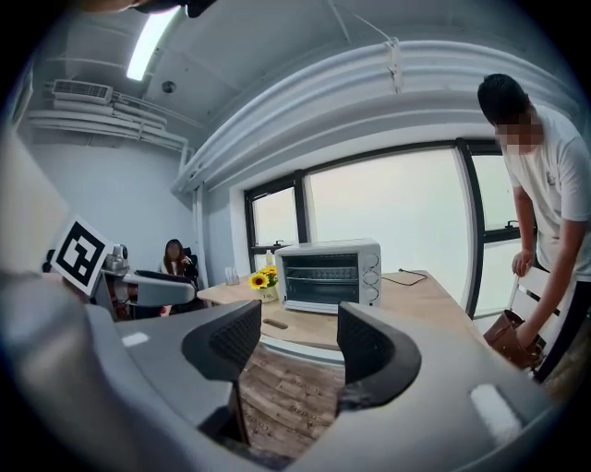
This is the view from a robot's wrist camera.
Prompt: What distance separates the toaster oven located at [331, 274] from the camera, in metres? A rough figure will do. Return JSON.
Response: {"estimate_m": 0.5}

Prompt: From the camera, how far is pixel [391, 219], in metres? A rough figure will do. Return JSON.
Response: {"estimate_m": 1.1}

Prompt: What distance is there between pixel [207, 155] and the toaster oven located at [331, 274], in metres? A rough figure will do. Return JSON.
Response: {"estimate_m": 1.6}

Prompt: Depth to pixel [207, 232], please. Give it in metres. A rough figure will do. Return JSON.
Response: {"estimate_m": 2.1}

